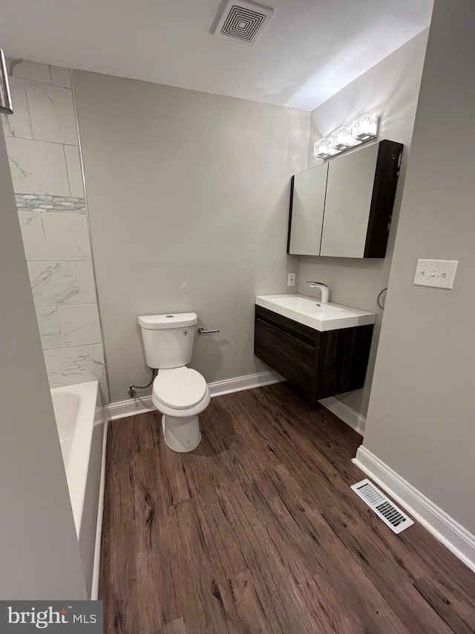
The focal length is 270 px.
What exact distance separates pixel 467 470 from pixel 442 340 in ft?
1.83

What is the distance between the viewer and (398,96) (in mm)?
1513

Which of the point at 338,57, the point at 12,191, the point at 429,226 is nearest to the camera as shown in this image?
the point at 12,191

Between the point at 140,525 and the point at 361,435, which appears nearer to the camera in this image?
the point at 140,525

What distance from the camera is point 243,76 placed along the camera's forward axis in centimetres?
166

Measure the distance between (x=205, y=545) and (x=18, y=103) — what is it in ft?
8.06

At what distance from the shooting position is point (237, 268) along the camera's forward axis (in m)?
2.22

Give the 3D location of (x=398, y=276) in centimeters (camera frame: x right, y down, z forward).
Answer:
(81, -20, 135)

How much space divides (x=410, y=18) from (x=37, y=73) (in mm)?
1934

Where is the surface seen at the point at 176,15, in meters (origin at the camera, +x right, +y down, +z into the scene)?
(-0.28, -1.36, 1.22)

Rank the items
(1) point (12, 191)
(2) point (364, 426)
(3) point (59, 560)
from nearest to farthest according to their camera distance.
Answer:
(1) point (12, 191) < (3) point (59, 560) < (2) point (364, 426)

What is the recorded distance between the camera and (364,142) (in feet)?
5.75

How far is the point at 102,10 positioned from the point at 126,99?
0.49m

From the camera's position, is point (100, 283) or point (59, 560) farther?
point (100, 283)

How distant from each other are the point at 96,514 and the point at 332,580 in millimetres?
1086

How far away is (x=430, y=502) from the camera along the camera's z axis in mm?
1301

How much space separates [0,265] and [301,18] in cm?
165

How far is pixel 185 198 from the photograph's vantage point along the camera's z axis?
76.2 inches

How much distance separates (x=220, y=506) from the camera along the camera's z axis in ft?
4.65

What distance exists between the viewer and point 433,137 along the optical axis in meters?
1.15

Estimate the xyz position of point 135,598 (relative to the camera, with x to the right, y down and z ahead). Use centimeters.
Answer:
(-40, 109, 105)

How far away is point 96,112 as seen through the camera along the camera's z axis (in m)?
1.62

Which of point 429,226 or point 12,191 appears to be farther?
point 429,226
